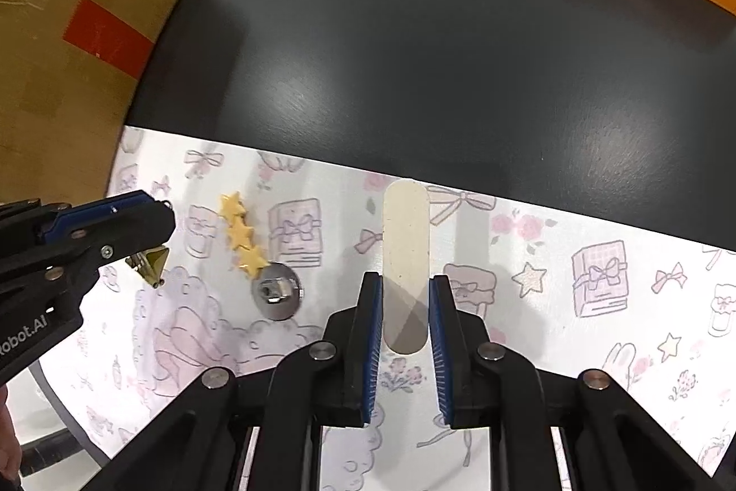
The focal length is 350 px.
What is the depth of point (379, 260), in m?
0.200
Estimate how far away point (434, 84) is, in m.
0.212
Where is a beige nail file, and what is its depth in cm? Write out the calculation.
Location: (407, 229)
Opposite edges: (405, 179), (406, 353)
Size in the image = √((406 − 405)² + (353 − 179)²) = 174 px
Physical size ≈ 6.4 cm
Distance from the camera = focal length × physical size / size in the image = 350 × 6.4 / 174 = 12.9 cm
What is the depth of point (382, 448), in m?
0.179
